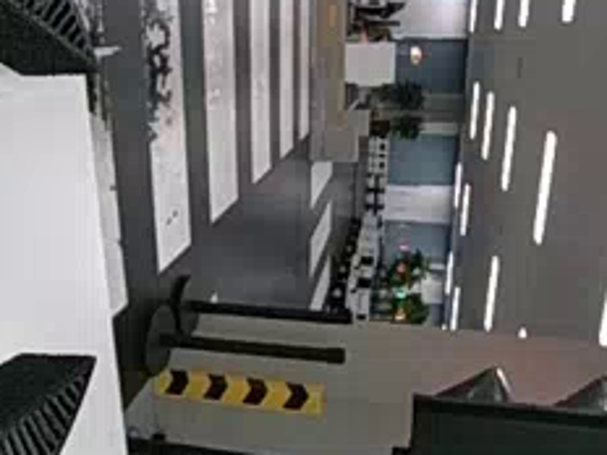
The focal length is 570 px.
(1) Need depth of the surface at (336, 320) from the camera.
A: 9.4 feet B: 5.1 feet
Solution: A: 9.4 feet
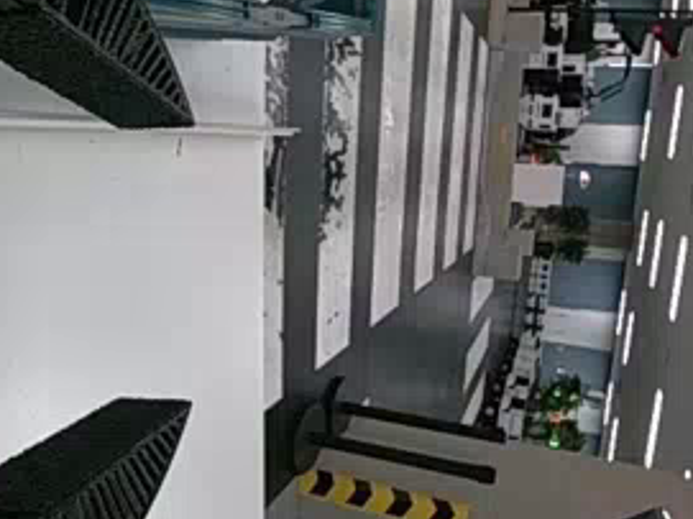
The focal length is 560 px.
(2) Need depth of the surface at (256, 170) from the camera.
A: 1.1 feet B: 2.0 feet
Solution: B: 2.0 feet
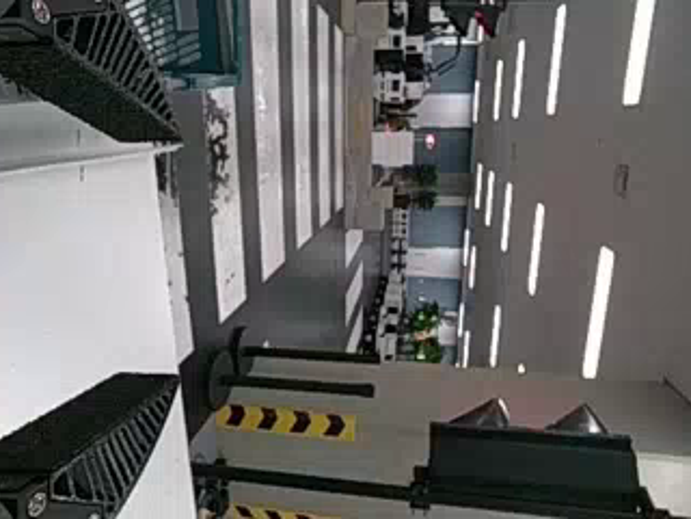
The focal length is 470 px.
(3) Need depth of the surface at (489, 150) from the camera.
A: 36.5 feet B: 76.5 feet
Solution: A: 36.5 feet
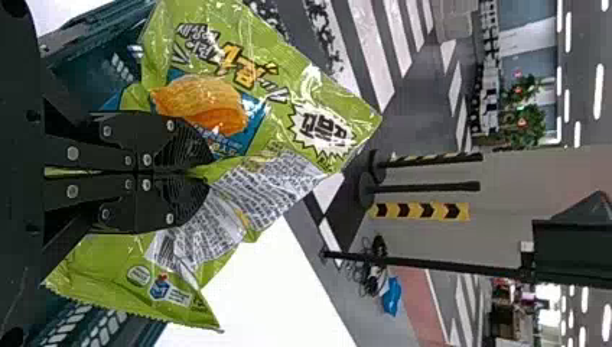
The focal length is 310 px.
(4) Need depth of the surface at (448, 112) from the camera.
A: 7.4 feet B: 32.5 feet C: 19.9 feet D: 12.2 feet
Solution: C: 19.9 feet
